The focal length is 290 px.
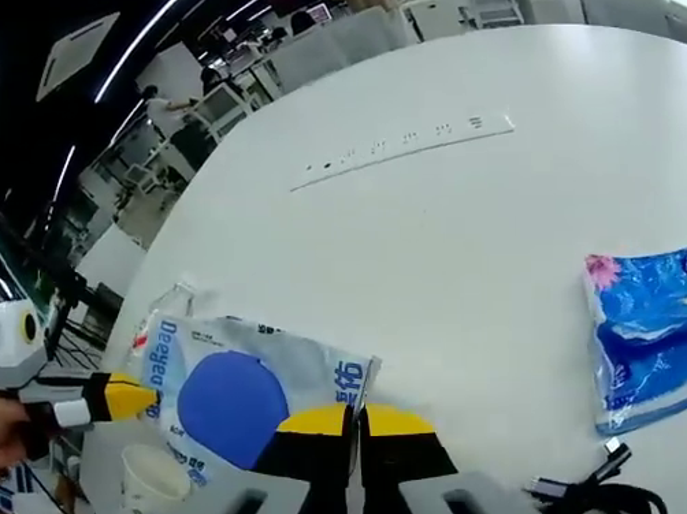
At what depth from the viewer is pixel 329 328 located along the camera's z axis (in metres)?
0.22

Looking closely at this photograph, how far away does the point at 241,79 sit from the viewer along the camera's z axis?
113.29 inches

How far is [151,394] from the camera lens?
0.18 meters

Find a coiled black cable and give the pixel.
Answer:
(601, 502)

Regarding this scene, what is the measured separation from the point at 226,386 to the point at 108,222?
312.9 cm

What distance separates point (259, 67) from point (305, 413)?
4.08 meters

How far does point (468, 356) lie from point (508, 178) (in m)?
0.16

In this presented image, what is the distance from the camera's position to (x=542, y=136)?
231 mm

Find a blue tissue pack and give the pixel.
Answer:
(663, 324)

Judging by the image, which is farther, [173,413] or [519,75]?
[519,75]

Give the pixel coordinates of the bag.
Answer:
[238,393]

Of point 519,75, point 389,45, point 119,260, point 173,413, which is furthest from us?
point 119,260

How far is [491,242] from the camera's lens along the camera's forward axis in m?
0.19

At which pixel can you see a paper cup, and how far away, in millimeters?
[156, 479], 192 millimeters

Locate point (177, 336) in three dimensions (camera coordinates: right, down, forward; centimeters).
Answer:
(-13.8, 6.4, 20.4)

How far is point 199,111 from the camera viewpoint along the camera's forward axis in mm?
2354

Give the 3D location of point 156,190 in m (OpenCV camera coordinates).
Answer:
(-3.050, -1.127, 3.920)

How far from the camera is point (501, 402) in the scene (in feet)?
0.43

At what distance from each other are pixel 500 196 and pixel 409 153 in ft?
0.41

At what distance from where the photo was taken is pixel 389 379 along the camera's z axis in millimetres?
171

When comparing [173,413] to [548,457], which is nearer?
[548,457]
